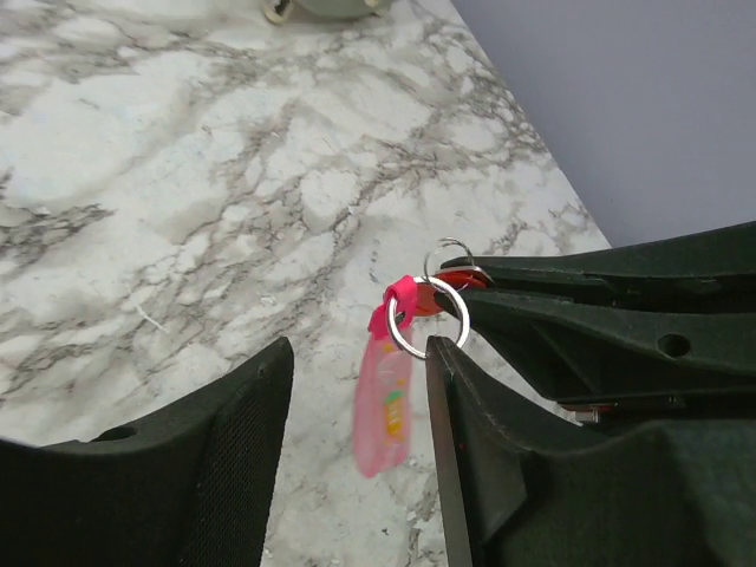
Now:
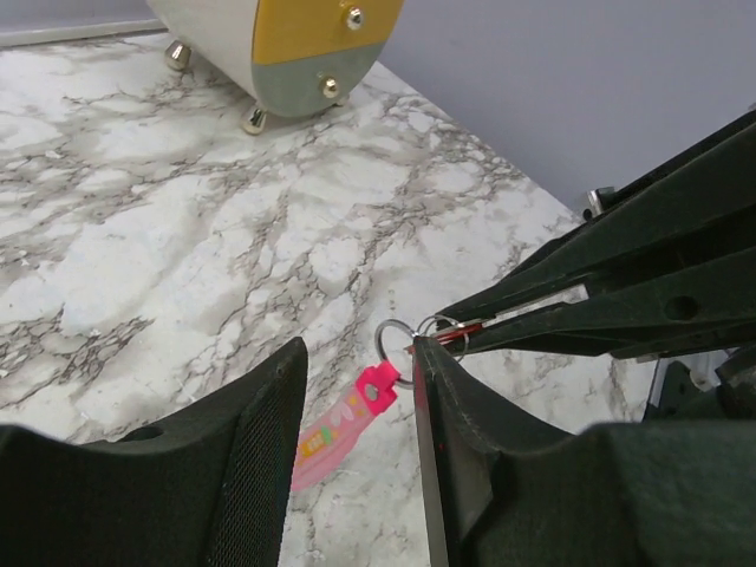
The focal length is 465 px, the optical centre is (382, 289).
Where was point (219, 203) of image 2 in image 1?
[216, 95]
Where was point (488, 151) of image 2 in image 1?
[518, 114]
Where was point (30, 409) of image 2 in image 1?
out of view
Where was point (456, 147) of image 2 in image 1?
[487, 99]
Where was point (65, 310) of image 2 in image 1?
[13, 176]
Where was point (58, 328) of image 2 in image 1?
[1, 196]
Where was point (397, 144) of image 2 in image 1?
[427, 79]
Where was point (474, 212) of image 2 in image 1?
[485, 176]
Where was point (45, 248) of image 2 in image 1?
[1, 95]
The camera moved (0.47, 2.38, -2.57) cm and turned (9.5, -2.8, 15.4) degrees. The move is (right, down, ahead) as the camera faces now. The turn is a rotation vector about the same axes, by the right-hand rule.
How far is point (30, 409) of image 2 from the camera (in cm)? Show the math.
In image 1: out of view, so can't triangulate
Estimated depth ~ 27.2 cm
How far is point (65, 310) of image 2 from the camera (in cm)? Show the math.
In image 1: (13, 176)
Lens distortion: small
Without the rotation = (13, 176) rotated by (-9.5, 2.8, -15.4) degrees = (46, 350)
Shift in y = 350 - 310 = 40 px
Pixels from centre = 350 - 289 = 61 px
Depth = (focal length * move down - pixels from centre * move ahead) / shift = (465 * 2.38 - 61 * (-2.57)) / 40 = (1106.7 - (-156.77)) / 40 = 1263.47 / 40 = 31.6 cm
